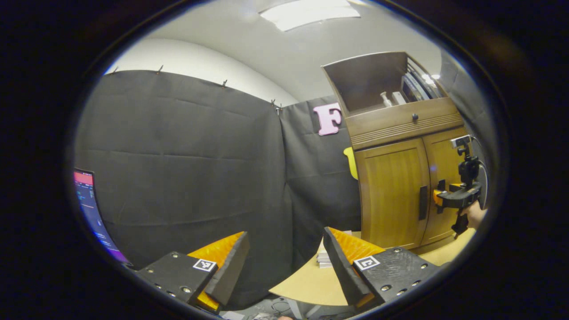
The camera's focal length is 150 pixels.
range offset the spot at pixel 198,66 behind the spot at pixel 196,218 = 48.3 cm
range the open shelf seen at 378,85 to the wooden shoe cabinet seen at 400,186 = 85.3 cm
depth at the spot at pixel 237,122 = 102.4 cm
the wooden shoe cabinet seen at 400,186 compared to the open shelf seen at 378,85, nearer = the wooden shoe cabinet
